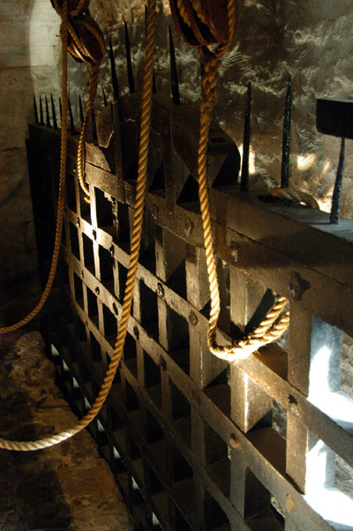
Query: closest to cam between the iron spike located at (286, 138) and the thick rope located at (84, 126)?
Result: The iron spike
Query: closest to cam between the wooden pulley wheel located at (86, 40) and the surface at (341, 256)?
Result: The surface at (341, 256)
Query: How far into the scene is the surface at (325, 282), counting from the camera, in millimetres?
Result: 2954 mm
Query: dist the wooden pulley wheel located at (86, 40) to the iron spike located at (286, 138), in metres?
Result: 1.610 m
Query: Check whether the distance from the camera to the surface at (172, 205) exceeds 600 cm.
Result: No
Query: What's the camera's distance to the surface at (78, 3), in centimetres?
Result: 419.5 cm
